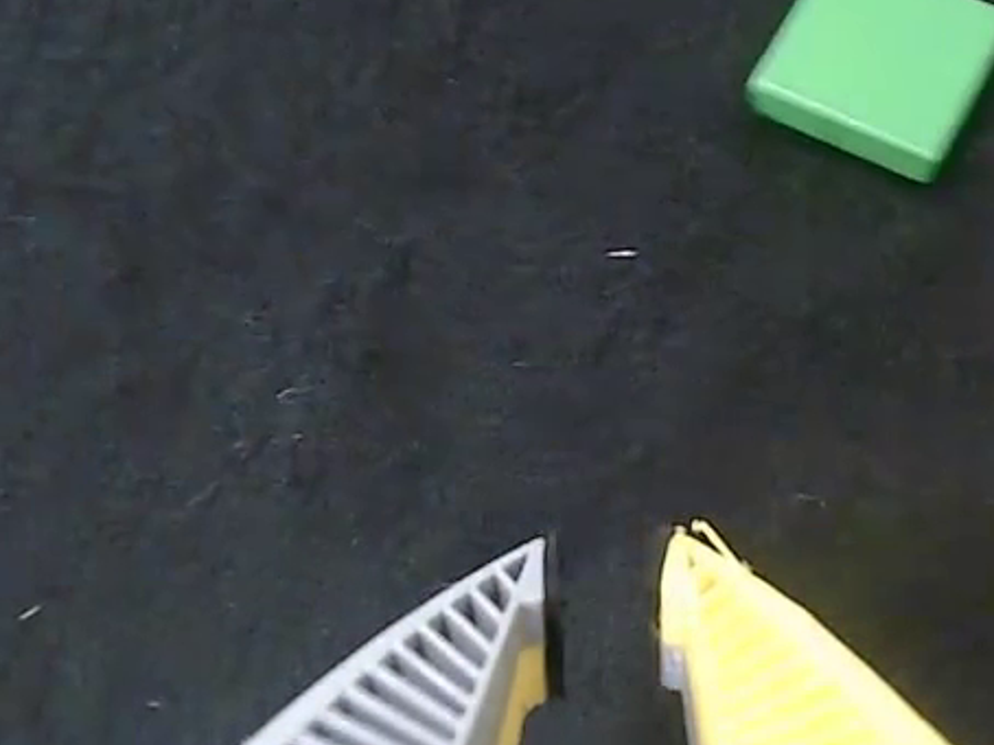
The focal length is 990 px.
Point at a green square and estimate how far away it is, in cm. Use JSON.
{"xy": [881, 55], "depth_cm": 17.5}
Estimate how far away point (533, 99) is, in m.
0.19
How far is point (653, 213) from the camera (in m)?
0.18
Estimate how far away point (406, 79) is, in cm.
19.0
